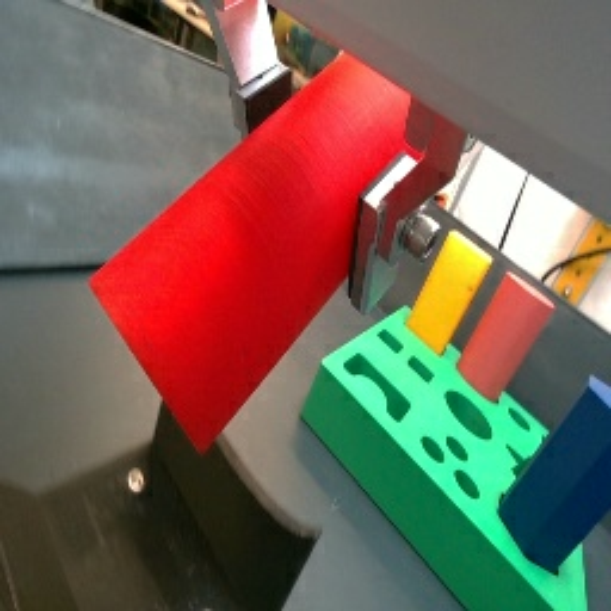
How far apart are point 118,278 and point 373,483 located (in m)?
0.27

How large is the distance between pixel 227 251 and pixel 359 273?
44 mm

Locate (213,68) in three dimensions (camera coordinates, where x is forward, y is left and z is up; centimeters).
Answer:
(51.2, 11.8, 24.7)

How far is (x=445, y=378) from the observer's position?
409 millimetres

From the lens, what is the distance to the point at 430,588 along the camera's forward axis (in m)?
0.28

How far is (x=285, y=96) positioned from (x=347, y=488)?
0.25m

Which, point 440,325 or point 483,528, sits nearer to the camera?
point 483,528

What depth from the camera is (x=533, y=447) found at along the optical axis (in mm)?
388

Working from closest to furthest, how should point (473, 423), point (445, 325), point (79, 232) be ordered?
point (79, 232)
point (473, 423)
point (445, 325)

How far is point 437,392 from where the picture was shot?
379 mm

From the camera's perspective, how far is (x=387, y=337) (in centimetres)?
42.9

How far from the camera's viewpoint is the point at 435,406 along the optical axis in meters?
0.36

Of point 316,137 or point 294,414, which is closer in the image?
point 316,137

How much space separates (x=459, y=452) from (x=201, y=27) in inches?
122.10

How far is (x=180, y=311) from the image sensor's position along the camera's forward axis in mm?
92

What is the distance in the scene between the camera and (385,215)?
0.11 metres

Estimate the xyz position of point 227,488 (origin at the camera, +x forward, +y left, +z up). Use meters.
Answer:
(0.205, 0.039, -0.076)

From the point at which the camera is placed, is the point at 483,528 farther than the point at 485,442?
No

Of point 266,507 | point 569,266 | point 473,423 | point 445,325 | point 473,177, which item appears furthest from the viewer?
point 473,177

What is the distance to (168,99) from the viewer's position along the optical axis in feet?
1.46

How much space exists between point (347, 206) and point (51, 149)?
1.117ft

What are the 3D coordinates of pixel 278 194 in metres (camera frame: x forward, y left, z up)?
(0.104, 0.006, 0.023)

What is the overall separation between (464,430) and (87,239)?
38.2cm
